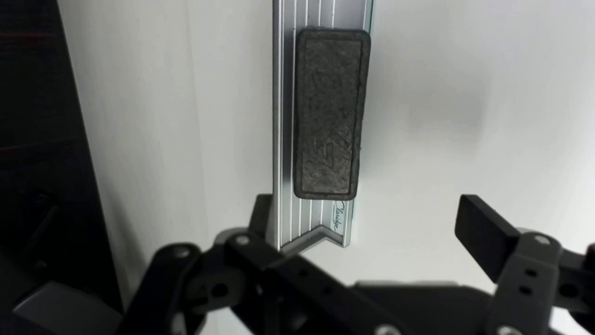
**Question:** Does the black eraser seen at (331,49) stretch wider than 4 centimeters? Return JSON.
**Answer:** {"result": true}

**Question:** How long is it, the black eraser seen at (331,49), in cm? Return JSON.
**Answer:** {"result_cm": 12.7}

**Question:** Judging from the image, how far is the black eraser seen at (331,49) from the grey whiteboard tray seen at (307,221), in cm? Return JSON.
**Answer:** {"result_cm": 15.9}

